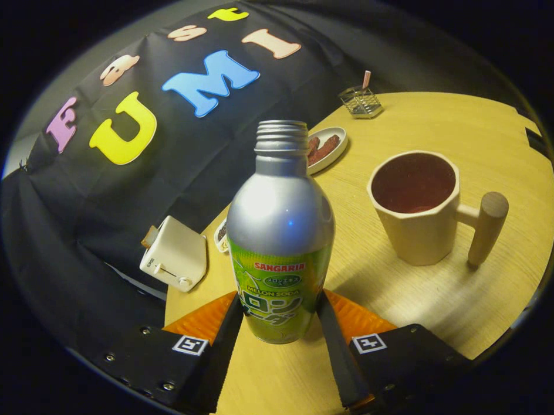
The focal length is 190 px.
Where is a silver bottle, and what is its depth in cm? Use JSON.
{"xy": [281, 221], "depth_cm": 8.4}
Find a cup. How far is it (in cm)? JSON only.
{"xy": [414, 180], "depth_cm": 15.3}
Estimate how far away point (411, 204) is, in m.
0.172
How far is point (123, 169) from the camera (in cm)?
54.7
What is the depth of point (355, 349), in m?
0.061
